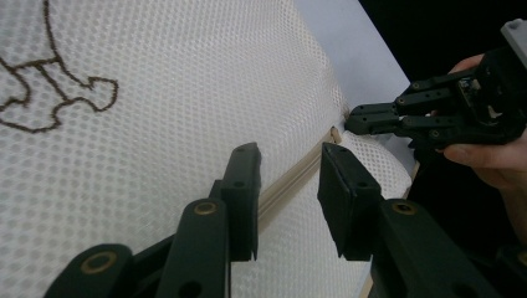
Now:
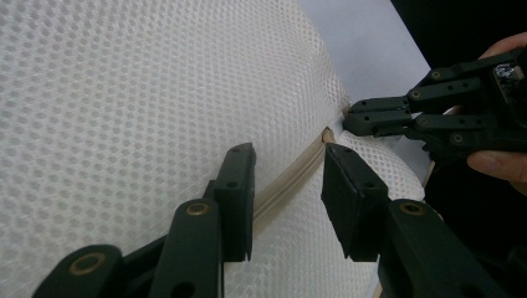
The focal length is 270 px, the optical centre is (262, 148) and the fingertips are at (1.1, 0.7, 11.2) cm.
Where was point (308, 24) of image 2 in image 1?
[317, 45]
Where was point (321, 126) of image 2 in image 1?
[327, 126]
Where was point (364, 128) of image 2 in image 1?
[362, 127]
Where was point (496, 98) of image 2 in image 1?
[462, 103]
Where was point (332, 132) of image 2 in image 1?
[337, 130]
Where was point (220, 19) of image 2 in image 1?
[249, 41]
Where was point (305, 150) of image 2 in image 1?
[313, 148]
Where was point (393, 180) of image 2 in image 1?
[386, 170]
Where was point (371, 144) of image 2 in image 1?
[367, 141]
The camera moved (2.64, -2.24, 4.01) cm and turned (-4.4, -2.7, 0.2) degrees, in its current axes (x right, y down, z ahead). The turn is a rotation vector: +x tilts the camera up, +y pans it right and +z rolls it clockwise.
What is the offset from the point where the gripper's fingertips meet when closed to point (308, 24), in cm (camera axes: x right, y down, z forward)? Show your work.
Same point in image 1: (317, 45)
Lens distortion: small
With the camera's turn undone = (317, 45) rotated by (4.4, 2.7, -0.2) degrees = (332, 19)
Shift in x = 332 - 308 = 24 px
Pixels from centre = 332 - 262 = 70 px
Depth = (focal length · move right - pixels from centre · move ahead) / shift = (270 · 2.64 - 70 · 4.01) / 24 = (712.8 - 280.7) / 24 = 432.1 / 24 = 18.0 cm
Right of the camera = (x - centre x) · depth / focal length = (308 - 262) · 18.0 / 270 = 3.1 cm
Down from the camera = (y - centre y) · depth / focal length = (24 - 148) · 18.0 / 270 = -8.3 cm
Offset = (right, down, depth) - fingertips = (3.1, -8.3, 18.0) - (1.1, 0.7, 11.2) = (2.0, -9.0, 6.8) cm
Would the fingertips close on that exact spot? no
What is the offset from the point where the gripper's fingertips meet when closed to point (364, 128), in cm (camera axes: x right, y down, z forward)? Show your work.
Same point in image 1: (362, 127)
Lens distortion: small
With the camera's turn undone = (362, 127) rotated by (4.4, 2.7, -0.2) degrees = (378, 105)
Shift in y = 105 - 128 = -23 px
Pixels from centre = 105 - 148 = -43 px
Depth = (focal length · move down - pixels from centre · move ahead) / shift = (270 · (-2.24) - (-43) · 4.01) / (-23) = (-604.8 - (-172.43)) / (-23) = -432.37 / (-23) = 18.8 cm
Right of the camera = (x - centre x) · depth / focal length = (364 - 262) · 18.8 / 270 = 7.1 cm
Down from the camera = (y - centre y) · depth / focal length = (128 - 148) · 18.8 / 270 = -1.4 cm
Offset = (right, down, depth) - fingertips = (7.1, -1.4, 18.8) - (1.1, 0.7, 11.2) = (6.0, -2.1, 7.6) cm
Would the fingertips close on that exact spot? no
